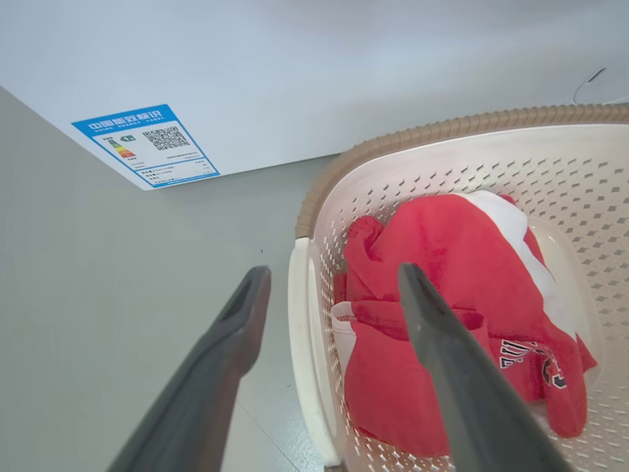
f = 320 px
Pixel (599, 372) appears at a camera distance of 10.3 inches.
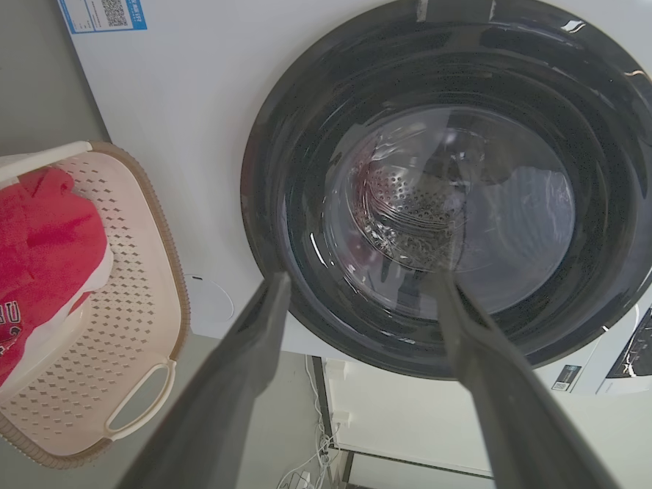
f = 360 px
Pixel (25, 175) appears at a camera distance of 13.7 inches.
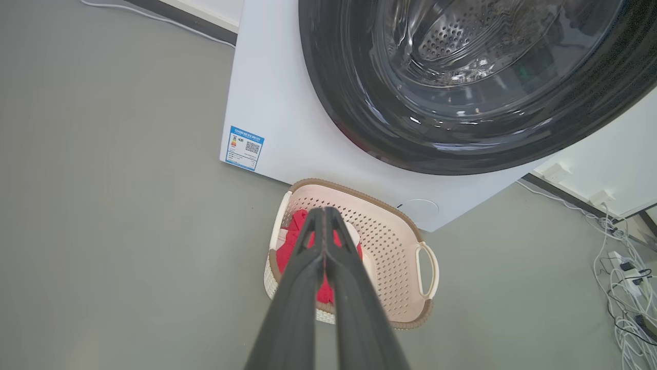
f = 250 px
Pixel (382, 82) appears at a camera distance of 15.0 inches.
